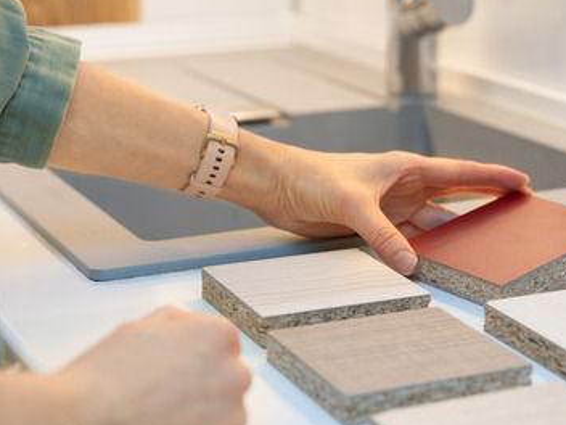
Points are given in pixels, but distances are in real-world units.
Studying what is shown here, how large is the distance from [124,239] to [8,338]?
0.20 m

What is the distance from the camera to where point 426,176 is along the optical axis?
110cm

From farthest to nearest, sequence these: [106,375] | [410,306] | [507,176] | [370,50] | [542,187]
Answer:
[370,50], [542,187], [507,176], [410,306], [106,375]

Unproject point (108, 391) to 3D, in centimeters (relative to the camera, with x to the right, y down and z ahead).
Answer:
(-9, 9, 66)

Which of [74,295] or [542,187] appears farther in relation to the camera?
[542,187]

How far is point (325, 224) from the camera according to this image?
1.08m

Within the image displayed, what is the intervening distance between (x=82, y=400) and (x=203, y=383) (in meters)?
0.07

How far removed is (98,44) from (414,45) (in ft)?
1.83

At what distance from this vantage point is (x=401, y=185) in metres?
1.11

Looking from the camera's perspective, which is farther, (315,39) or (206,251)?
(315,39)

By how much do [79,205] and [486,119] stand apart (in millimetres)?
592

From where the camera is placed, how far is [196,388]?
0.68 m

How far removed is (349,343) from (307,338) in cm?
3

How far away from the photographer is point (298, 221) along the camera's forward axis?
1.08 m

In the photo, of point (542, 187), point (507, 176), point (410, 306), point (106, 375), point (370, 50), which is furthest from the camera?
point (370, 50)

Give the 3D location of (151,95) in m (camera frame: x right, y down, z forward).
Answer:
(-0.11, -0.10, 1.08)

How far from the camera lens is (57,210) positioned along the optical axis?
1186 millimetres

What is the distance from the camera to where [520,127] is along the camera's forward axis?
1.52m

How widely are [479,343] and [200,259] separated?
308 millimetres

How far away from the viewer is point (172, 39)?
6.73ft

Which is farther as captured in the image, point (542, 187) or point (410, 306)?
point (542, 187)

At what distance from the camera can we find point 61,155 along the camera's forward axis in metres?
1.07

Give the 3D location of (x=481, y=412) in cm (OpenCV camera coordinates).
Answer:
(11, 11, 69)
